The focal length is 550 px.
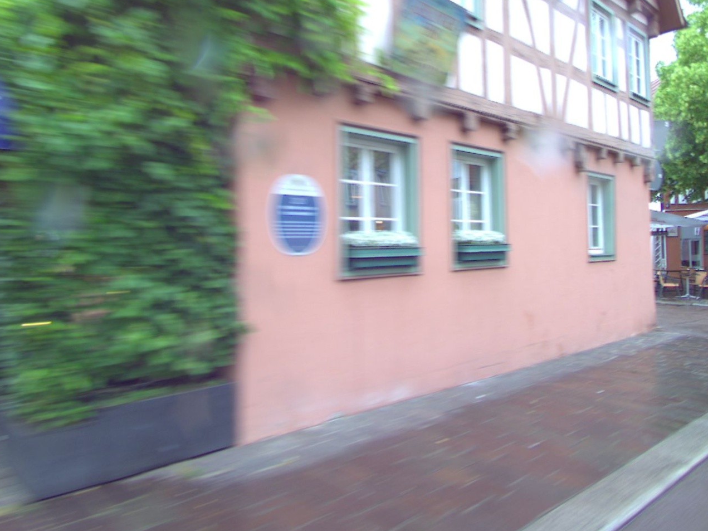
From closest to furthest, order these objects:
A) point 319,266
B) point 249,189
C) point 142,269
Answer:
point 142,269, point 249,189, point 319,266

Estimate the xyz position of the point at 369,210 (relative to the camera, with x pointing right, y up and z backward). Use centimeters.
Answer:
(14, 51, -530)

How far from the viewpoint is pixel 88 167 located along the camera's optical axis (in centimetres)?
343

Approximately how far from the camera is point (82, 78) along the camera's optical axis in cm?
330

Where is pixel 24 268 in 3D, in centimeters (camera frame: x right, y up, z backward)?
(-197, -2, -320)

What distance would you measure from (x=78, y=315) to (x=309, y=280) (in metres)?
1.78

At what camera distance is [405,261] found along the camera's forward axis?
5.28 m

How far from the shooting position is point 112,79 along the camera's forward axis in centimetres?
356

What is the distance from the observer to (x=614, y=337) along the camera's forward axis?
8.88 metres

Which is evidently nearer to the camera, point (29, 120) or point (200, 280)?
point (29, 120)

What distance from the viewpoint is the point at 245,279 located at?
13.5 feet

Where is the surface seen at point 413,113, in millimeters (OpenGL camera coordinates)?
(579, 1435, -5400)

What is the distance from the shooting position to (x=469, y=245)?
598 cm

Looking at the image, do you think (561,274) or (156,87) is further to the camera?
(561,274)

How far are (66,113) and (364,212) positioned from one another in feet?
8.96

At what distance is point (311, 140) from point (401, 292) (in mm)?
1701

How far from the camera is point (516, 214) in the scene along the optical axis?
269 inches

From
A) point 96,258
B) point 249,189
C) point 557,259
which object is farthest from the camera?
point 557,259

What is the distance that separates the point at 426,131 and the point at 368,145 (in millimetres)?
671

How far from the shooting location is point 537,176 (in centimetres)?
722

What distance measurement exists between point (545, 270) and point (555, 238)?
0.49m

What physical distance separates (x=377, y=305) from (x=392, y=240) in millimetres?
596

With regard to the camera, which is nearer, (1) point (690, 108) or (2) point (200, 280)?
(2) point (200, 280)
